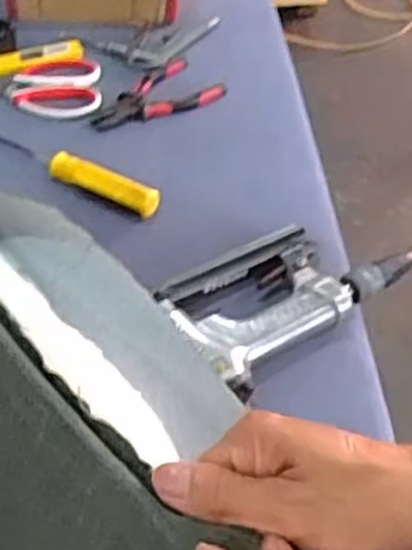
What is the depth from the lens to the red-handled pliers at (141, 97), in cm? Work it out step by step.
Edge pixels: (90, 122), (226, 90)
Real size across the line of sight ≈ 15.2 cm
Size in the image = √((226 - 90)² + (122 - 90)²) = 140 px
Focal length ≈ 800 px
Depth = focal length × real size / size in the image = 800 × 15.2 / 140 = 86.9 cm
